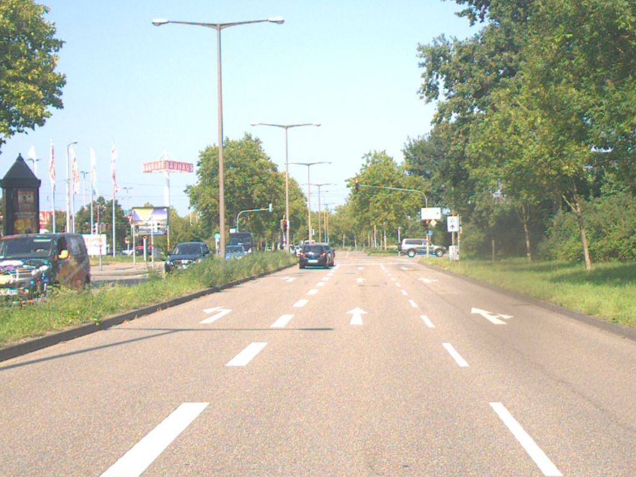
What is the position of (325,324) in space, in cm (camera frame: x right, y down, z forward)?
(14, 157, 1889)

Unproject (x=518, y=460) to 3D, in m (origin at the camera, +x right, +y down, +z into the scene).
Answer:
(1.42, 1.50, 6.92)

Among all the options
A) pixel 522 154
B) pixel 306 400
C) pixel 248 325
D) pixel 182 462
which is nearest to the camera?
pixel 182 462

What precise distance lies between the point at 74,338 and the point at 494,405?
8941mm

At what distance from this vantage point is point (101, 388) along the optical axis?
1068cm

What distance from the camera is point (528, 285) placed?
92.4ft

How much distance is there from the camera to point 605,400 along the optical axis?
956 cm

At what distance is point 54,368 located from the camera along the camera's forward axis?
1245 cm

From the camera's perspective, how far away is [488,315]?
21.3m

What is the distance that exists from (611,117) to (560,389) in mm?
12897

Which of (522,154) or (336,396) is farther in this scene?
(522,154)

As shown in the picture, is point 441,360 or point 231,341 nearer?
point 441,360

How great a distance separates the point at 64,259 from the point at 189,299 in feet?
10.8

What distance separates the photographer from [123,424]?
8533mm

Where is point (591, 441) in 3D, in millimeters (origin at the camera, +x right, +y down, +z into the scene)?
(2135, 1518, 7603)

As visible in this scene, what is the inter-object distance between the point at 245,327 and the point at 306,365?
18.6 feet

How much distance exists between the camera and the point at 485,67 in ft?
188

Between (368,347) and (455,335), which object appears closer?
(368,347)

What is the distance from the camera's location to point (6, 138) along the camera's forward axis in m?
34.0

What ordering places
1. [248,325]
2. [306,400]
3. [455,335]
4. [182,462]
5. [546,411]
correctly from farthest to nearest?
[248,325], [455,335], [306,400], [546,411], [182,462]

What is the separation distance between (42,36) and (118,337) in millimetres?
21345

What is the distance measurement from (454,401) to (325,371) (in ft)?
8.77

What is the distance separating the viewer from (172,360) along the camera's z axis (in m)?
13.0
